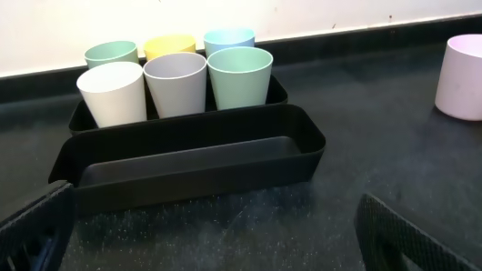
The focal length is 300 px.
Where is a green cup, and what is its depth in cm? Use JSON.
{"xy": [239, 64], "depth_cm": 38.3}
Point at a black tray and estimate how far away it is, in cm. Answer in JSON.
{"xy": [168, 159], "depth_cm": 34.2}
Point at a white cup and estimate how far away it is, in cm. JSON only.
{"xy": [114, 75], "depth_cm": 37.6}
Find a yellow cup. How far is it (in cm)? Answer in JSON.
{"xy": [161, 45], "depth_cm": 45.0}
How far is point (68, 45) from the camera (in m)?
0.463
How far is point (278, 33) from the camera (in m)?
0.490
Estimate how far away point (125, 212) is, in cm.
28.5
